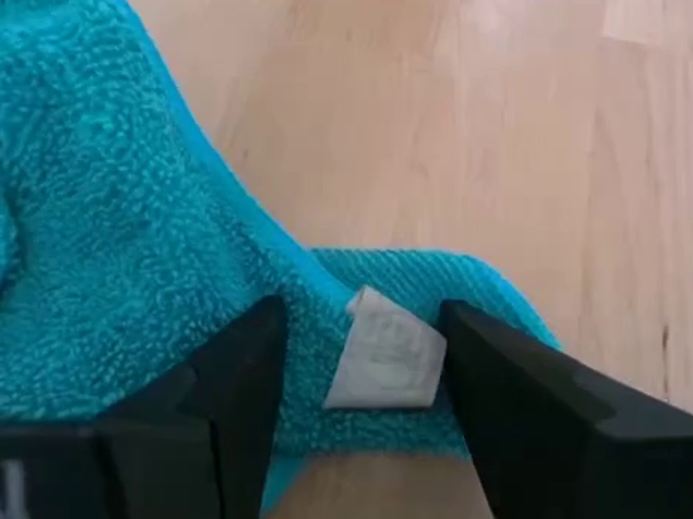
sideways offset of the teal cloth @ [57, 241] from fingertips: left 0.059 m
